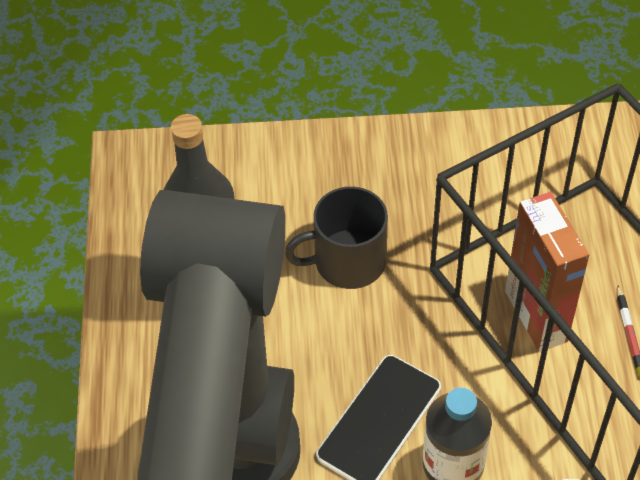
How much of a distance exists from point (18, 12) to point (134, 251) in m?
1.570

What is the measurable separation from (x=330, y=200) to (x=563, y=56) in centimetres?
148.8

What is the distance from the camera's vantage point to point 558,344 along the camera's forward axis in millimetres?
1527

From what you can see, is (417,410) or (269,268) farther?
(417,410)

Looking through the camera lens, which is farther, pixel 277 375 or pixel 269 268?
pixel 277 375

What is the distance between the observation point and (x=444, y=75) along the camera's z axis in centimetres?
289.3

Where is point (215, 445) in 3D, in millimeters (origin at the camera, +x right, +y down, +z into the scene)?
(-81, 160, 1063)

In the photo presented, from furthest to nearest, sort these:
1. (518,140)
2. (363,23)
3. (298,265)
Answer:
1. (363,23)
2. (298,265)
3. (518,140)

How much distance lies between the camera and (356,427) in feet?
4.814

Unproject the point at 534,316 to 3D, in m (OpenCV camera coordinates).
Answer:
(0.235, 0.084, 1.500)

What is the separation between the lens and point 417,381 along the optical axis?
149.8 cm

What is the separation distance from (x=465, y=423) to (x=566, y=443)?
17.1cm

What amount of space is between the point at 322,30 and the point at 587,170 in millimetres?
1396

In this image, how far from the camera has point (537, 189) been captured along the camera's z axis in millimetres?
1580

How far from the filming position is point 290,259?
1554 millimetres

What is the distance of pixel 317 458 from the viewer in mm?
1450

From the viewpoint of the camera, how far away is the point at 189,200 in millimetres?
1153
